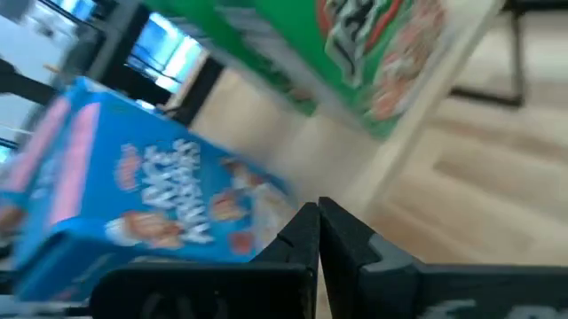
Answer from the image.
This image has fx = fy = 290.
**Guess how far the spot at pixel (69, 278) is from the lens. Reply in plain English.**
From the look of it, the spot at pixel (69, 278) is 0.101 m from the camera.

**Can you tell if the spot at pixel (333, 148) is more than 0.1 m away from the camera? Return a boolean.**
True

**Distance of the spot at pixel (35, 14) from the lens? Reply in plain English.**
The camera is separated from the spot at pixel (35, 14) by 2.123 m.

**I wonder if the spot at pixel (257, 18) is further away from the camera than the spot at pixel (403, 186). Return a boolean.**
False

